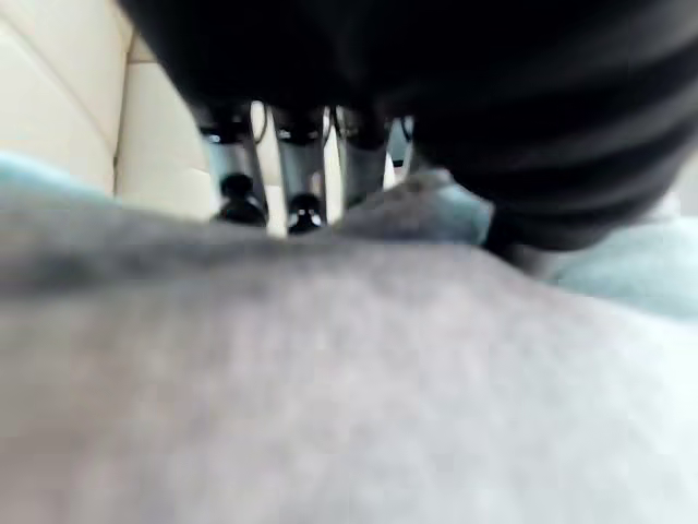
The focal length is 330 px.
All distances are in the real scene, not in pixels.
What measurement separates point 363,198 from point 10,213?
0.093 metres

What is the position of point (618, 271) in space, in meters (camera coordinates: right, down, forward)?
(0.054, 0.000, 0.068)

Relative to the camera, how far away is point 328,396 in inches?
2.08

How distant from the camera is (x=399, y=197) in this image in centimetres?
8.7

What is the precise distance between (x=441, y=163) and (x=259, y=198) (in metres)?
0.067

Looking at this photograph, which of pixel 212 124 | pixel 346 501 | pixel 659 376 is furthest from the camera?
pixel 212 124

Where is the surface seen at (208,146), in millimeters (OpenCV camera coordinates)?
(-50, -42, 111)

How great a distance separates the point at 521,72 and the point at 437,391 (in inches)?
1.91

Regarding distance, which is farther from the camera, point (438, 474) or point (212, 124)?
point (212, 124)

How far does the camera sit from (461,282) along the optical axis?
0.070 m

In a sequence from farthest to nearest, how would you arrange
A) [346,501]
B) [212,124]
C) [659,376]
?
1. [212,124]
2. [659,376]
3. [346,501]

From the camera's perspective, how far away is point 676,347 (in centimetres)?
6.6

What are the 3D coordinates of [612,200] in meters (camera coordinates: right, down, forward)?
(0.048, -0.013, 0.061)

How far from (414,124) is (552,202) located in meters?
0.033

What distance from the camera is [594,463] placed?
37 millimetres

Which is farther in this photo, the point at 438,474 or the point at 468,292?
the point at 468,292

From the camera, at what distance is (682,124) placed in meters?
0.045

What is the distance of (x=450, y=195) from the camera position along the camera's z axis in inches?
3.48

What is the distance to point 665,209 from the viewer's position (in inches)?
3.24

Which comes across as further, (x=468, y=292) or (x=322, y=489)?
(x=468, y=292)

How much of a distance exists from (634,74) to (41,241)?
0.314ft

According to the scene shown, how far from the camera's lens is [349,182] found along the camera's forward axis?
0.391 feet

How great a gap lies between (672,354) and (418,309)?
0.053m
